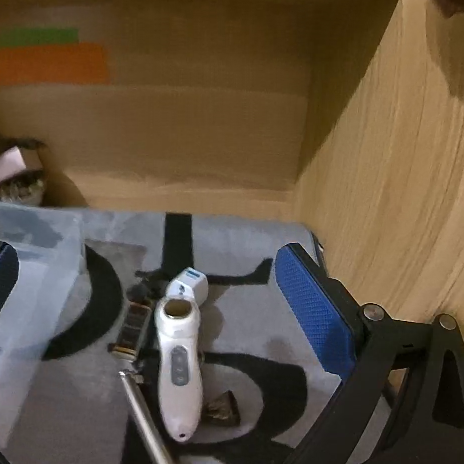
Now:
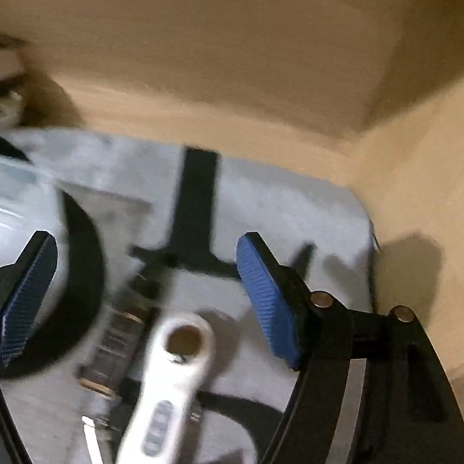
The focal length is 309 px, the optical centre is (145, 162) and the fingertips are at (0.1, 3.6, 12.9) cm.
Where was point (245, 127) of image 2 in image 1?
[209, 194]
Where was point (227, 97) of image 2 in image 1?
[194, 175]
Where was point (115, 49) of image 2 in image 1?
[110, 148]
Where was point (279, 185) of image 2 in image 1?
[240, 227]
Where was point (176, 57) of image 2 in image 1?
[153, 150]
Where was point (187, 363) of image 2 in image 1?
[186, 318]
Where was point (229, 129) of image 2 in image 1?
[197, 197]
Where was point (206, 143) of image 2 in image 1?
[180, 209]
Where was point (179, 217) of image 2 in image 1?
[167, 253]
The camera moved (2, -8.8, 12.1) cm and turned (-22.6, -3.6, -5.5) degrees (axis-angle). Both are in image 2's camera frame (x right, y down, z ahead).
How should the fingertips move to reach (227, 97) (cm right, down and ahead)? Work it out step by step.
In image 1: (194, 175)
Lens distortion: small
Without the rotation = (194, 175) rotated by (22.6, 3.6, 5.5) degrees = (223, 54)
Shift in y = 54 − 97 = -43 px
Pixels from centre = 54 − 162 = -108 px
Depth = (focal length × move down − pixels from centre × move ahead) / shift = (309 × (-8.8) − (-108) × 12.1) / (-43) = (-2719.2 − (-1306.8)) / (-43) = -1412.4 / (-43) = 32.8 cm
Right of the camera ≈ 9.0 cm
Down from the camera ≈ -7.1 cm
Offset = (right, down, depth) − fingertips = (9.0, -7.1, 32.8) − (0.1, 3.6, 12.9) = (8.9, -10.7, 19.9) cm
Between the fingers? no
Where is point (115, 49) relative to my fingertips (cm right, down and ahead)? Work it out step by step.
In image 1: (110, 148)
Lens distortion: too large to triangulate
Depth by eye ≈ 32.5 cm
Right of the camera ≈ -3.4 cm
Down from the camera ≈ -12.5 cm
Offset = (right, down, depth) − fingertips = (-3.4, -12.5, 32.5) − (0.1, 3.6, 12.9) = (-3.5, -16.1, 19.6) cm
Between the fingers? no
